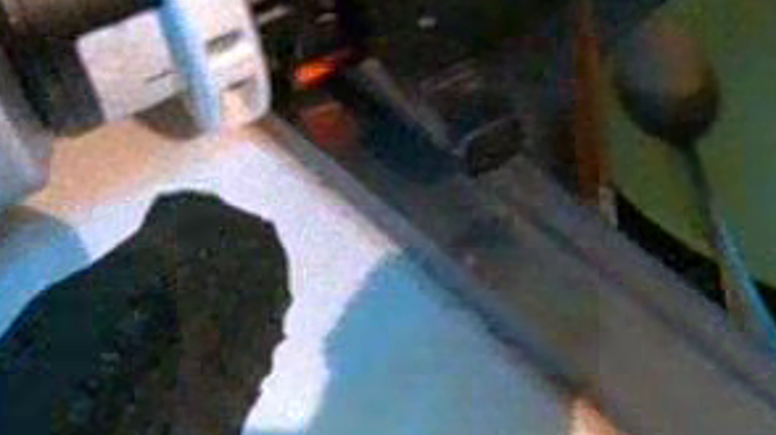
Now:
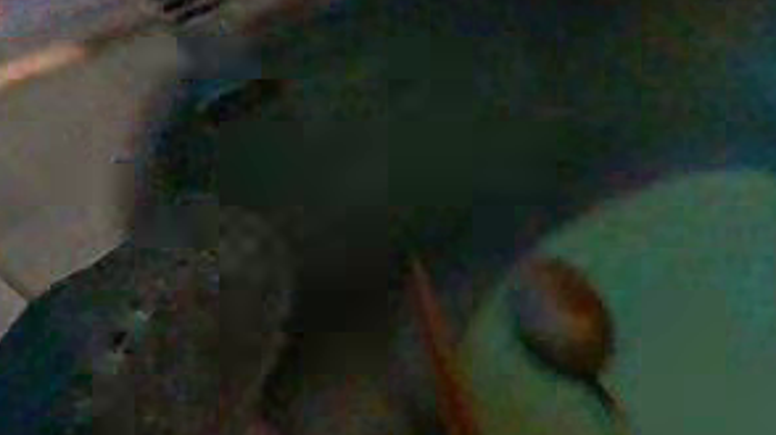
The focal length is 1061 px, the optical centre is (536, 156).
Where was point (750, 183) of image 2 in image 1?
out of view
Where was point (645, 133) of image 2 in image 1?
out of view
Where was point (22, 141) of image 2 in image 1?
out of view
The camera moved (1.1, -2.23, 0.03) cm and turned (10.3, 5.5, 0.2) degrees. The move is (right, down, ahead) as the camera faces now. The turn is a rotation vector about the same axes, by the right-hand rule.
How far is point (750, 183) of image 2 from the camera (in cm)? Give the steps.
Match in image 1: out of view, so can't triangulate
Estimated depth ≈ 47.7 cm
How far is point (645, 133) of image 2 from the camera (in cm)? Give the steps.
Match in image 1: out of view, so can't triangulate
Estimated depth ≈ 47.2 cm
